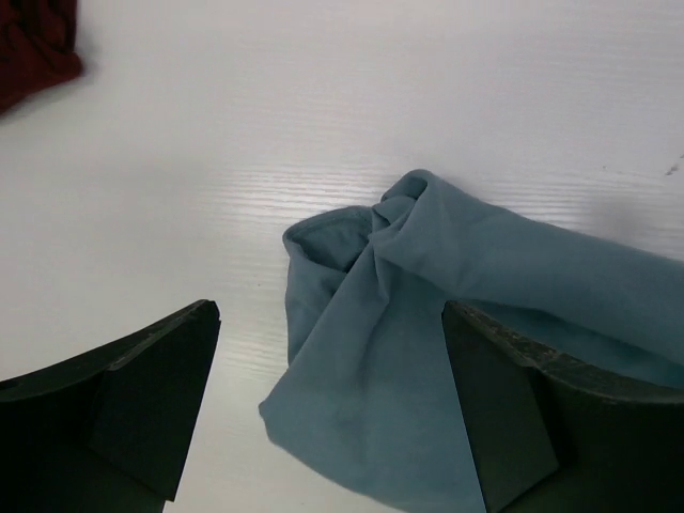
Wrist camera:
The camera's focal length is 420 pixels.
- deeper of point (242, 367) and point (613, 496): Point (242, 367)
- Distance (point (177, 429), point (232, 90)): 9.2 inches
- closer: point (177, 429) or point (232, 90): Point (177, 429)
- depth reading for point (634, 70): 9.4 inches
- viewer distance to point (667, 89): 9.3 inches
